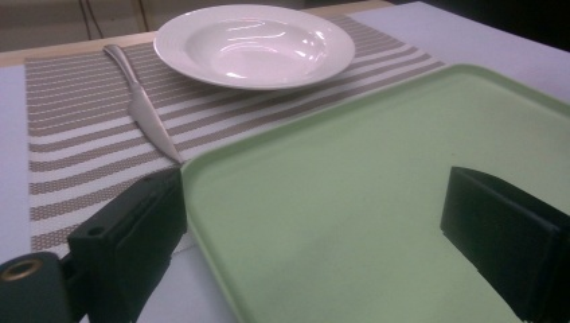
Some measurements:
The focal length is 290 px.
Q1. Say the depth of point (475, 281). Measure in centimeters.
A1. 16.4 centimeters

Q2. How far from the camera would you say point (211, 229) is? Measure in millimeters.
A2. 174 millimeters

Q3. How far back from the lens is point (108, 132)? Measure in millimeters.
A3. 235 millimeters

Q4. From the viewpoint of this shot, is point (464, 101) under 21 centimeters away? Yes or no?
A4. no

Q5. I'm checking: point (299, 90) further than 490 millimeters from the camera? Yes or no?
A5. no

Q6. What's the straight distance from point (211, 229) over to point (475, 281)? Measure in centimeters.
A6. 15.5 centimeters

